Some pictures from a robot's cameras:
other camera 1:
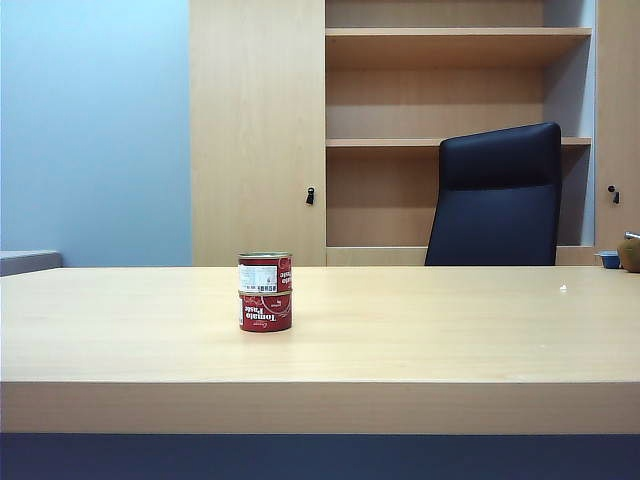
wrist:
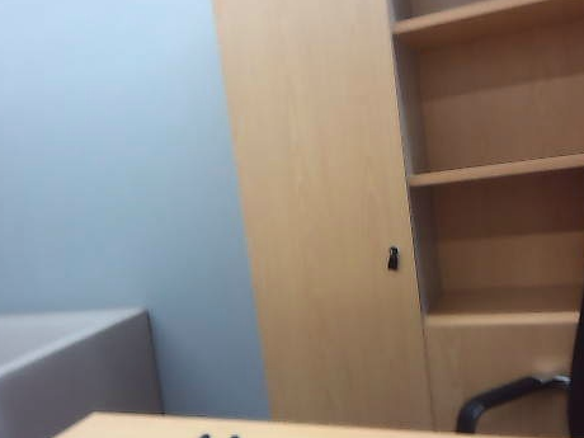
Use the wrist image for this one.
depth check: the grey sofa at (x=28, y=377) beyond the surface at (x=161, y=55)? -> No
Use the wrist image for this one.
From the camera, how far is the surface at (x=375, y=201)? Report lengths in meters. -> About 1.68 meters
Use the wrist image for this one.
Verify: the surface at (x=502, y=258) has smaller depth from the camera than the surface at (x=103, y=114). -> Yes
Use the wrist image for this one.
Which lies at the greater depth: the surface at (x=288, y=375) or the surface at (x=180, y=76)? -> The surface at (x=180, y=76)
